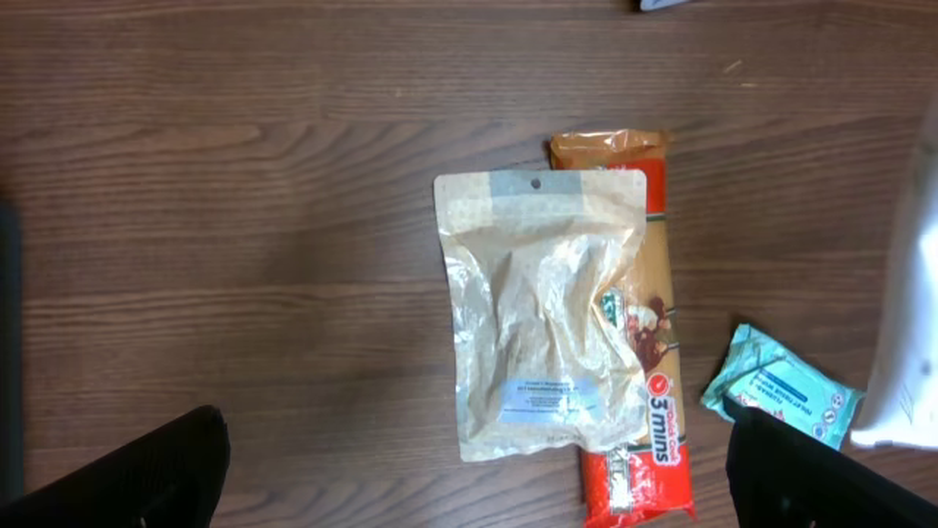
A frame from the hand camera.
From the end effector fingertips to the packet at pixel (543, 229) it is 27 cm.
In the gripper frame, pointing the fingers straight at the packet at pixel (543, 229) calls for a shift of 5 cm right and 6 cm down.
